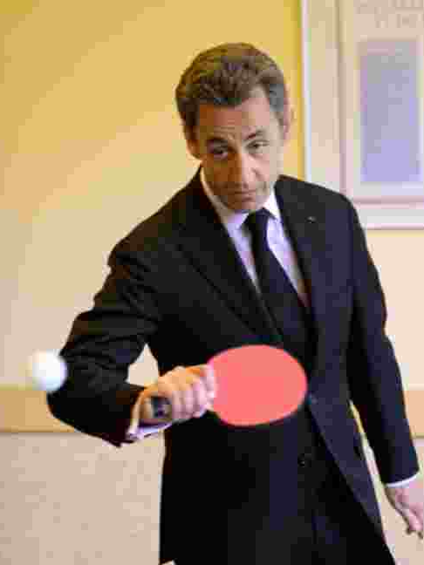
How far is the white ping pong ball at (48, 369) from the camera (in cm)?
184.4
